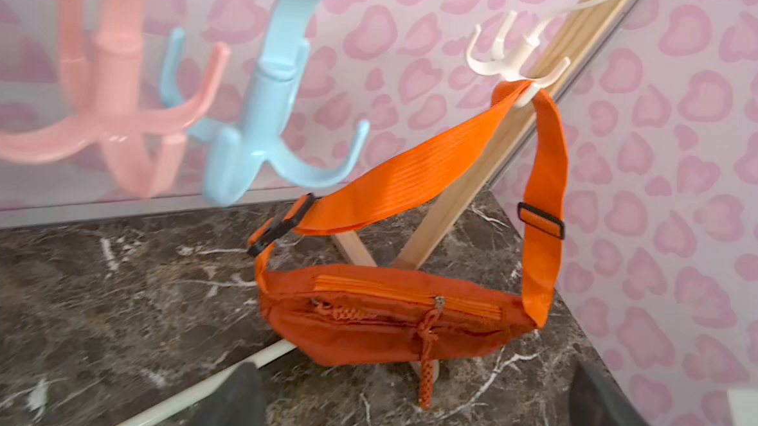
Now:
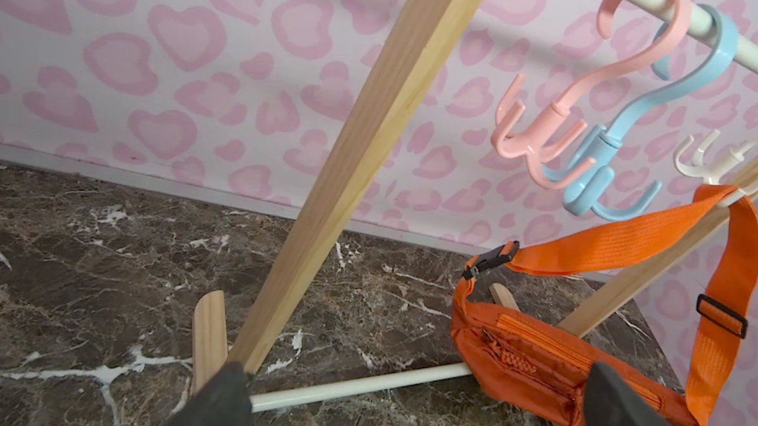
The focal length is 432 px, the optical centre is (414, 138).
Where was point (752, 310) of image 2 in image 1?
[592, 177]
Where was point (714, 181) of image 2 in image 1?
[512, 76]
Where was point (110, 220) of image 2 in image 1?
out of view
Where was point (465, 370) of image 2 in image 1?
[290, 345]
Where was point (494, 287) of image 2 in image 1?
hidden
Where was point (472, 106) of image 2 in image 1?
[242, 27]
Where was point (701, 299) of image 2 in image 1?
[520, 207]
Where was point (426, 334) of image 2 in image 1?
[245, 314]
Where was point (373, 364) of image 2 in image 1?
[166, 381]
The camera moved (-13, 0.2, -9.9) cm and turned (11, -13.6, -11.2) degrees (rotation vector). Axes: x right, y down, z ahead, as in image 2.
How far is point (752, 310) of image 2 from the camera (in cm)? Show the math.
Match in image 1: (592, 177)
Lens distortion: small, but non-square pixels can throw off triangulation
Depth ≈ 74.4 cm
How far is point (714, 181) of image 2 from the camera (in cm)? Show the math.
Match in image 1: (512, 76)
Lens distortion: small
Corrected for the turn = (512, 76) rotated by (-11, 13.6, 11.2) degrees = (630, 190)
Shift in x = 630 - 714 = -84 px
Pixels from centre = 630 - 414 = 216 px
Depth = (focal length × move right - pixels from centre × move ahead) / shift = (432 × (-13) - 216 × (-9.9)) / (-84) = (-5616 - (-2138.4)) / (-84) = -3477.6 / (-84) = 41.4 cm
